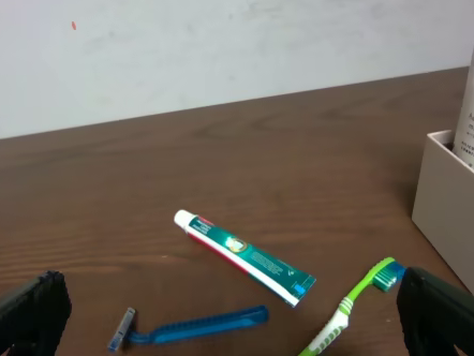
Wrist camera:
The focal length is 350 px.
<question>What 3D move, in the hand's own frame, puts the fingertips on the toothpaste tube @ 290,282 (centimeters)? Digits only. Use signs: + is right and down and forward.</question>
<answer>(5.2, 13.3, 13.5)</answer>
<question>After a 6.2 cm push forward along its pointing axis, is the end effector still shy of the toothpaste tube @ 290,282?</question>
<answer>Yep</answer>
